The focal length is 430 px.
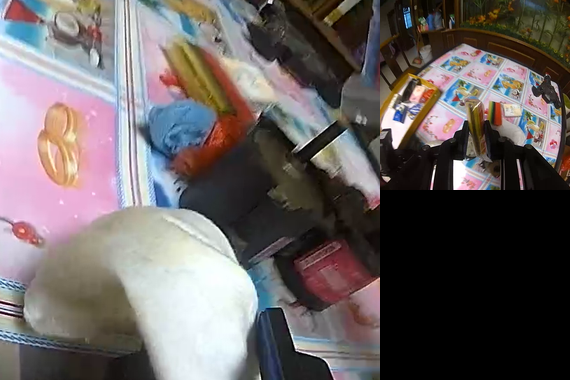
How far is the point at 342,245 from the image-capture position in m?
0.229

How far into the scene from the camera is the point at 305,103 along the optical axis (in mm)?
528

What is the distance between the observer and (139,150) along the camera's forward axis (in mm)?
236

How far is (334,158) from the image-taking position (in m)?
0.469

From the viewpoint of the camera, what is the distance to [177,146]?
241mm

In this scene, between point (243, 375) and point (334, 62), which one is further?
point (334, 62)

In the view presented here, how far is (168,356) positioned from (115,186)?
0.121 metres

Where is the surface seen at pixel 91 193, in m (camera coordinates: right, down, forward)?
(-0.045, 0.001, 0.192)

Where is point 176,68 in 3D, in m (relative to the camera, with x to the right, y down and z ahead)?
(-0.011, -0.093, 0.321)

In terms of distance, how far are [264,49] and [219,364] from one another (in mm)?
481

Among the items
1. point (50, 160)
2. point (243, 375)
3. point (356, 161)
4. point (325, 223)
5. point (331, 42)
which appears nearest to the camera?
point (243, 375)

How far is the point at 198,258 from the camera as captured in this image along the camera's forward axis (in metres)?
0.113

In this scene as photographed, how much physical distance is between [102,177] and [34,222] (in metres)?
0.049

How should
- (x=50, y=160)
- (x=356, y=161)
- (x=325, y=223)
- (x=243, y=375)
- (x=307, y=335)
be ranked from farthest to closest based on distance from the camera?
(x=356, y=161), (x=307, y=335), (x=325, y=223), (x=50, y=160), (x=243, y=375)

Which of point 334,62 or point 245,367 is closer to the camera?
point 245,367

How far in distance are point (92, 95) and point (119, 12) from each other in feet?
0.410

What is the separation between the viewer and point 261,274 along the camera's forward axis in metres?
0.245

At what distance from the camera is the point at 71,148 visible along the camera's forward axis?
20.1 centimetres

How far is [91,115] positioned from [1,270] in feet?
0.362

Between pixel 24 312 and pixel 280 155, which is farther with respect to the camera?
pixel 280 155

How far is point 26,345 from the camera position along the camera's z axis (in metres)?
0.129

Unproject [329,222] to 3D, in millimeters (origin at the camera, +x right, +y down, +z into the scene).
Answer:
(71, 16, 211)

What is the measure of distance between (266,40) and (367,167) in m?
0.214
